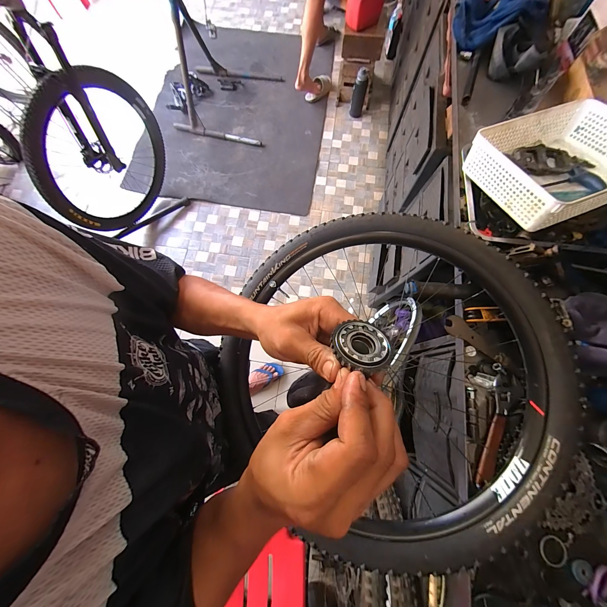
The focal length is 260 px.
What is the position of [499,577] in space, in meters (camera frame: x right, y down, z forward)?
(0.374, 0.524, 0.491)

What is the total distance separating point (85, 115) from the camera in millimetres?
1095

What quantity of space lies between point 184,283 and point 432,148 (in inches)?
37.20

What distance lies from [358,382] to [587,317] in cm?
64.5

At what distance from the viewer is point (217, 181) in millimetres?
1691

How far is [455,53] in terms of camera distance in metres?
0.840

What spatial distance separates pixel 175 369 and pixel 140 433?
0.102 meters

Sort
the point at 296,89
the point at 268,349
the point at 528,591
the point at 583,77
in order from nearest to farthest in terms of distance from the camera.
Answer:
the point at 268,349 < the point at 528,591 < the point at 583,77 < the point at 296,89

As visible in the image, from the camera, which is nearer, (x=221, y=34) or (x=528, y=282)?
(x=528, y=282)

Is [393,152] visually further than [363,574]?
Yes

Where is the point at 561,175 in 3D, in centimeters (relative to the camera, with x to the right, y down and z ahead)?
(57.5, -28.6, 57.3)

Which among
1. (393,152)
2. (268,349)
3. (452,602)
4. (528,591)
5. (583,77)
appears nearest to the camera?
(268,349)

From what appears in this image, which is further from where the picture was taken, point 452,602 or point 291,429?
point 452,602

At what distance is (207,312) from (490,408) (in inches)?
24.11

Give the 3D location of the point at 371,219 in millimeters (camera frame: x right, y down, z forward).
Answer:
(164, -205, 625)

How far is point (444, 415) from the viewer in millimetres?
633

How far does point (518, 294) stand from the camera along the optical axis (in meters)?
0.511

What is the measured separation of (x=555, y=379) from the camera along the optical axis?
18.16 inches

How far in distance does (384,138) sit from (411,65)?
1.299 ft

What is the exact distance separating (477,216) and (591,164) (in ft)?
0.838

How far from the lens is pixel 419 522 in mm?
479

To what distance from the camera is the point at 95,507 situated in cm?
18.2

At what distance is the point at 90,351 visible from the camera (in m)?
0.217
